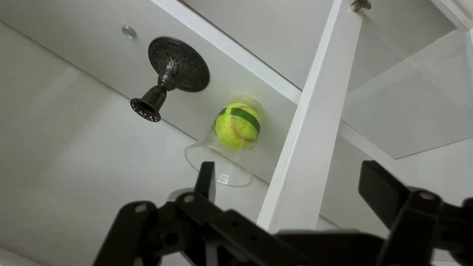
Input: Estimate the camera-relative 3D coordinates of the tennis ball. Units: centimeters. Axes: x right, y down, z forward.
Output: 0.0, -1.1, 34.3
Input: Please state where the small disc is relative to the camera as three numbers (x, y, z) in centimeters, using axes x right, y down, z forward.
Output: -14.2, -13.4, 35.4
